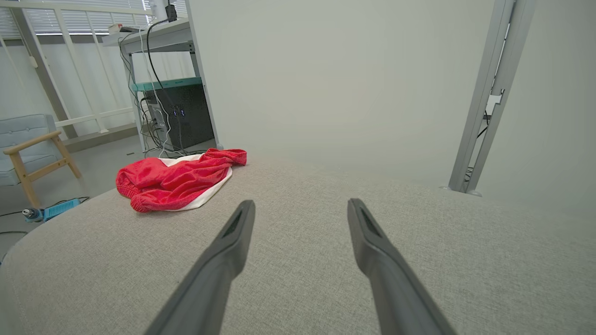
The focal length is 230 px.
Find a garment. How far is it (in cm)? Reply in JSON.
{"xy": [177, 178], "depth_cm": 37.9}
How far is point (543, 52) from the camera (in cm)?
44.5
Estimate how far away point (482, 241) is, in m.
0.263
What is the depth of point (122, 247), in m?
0.304
